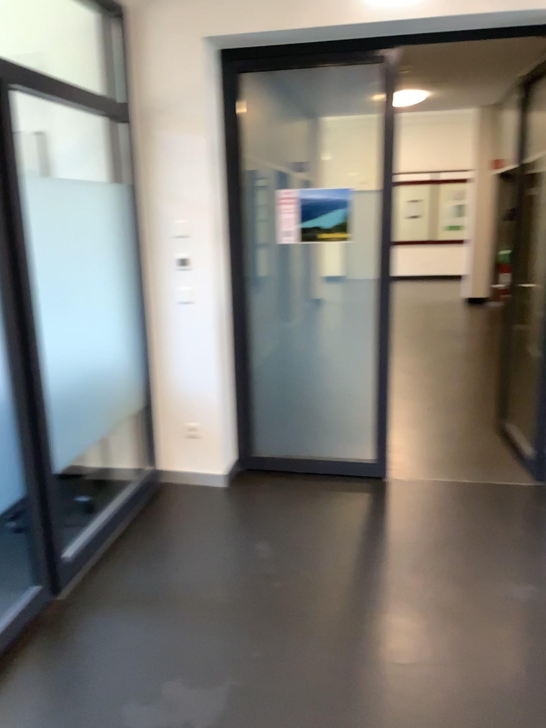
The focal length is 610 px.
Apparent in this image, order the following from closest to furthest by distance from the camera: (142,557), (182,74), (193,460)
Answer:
(142,557) < (182,74) < (193,460)

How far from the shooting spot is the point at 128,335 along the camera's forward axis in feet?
11.5

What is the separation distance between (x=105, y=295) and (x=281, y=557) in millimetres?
1577

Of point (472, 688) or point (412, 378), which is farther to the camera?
point (412, 378)

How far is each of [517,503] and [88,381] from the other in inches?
91.4

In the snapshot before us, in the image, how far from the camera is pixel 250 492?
357cm

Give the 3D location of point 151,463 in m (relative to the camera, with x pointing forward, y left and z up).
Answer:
(3.71, 0.74, -0.65)

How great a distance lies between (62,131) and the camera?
3.22 m

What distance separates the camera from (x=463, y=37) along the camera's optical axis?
2.95m

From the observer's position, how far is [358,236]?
3.42m

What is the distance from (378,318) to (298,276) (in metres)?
0.53

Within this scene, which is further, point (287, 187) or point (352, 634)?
point (287, 187)

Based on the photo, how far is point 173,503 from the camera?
3.43 metres

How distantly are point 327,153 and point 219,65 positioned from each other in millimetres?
734

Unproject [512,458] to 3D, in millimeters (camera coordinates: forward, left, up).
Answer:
(3865, -1521, -645)

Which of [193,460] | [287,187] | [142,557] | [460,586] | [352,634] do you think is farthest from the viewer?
[193,460]

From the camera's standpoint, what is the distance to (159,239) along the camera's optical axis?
338 centimetres

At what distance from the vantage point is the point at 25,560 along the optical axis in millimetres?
2742

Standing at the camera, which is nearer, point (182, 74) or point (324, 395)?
point (182, 74)

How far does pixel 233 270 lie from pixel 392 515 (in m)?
1.63

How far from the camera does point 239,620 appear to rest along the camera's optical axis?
7.96ft

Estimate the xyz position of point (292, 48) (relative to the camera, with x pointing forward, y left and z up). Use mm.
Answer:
(3113, -108, 1570)

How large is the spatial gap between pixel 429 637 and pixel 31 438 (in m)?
1.72
